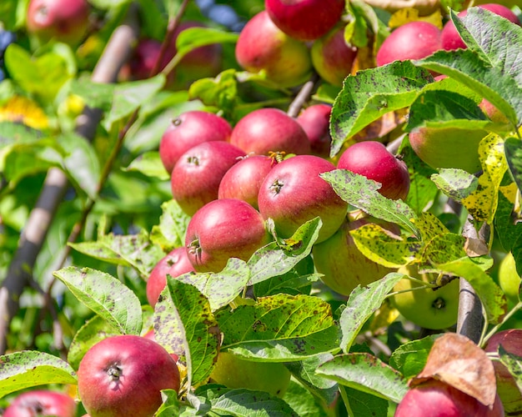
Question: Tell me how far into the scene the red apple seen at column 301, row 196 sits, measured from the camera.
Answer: Approx. 83.8 centimeters

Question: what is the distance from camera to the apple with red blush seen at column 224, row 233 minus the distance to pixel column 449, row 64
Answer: Approx. 12.1 centimeters

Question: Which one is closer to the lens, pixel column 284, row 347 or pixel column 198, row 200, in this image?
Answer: Pixel column 284, row 347

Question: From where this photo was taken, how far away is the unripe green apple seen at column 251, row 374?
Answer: Approx. 82.2 centimeters

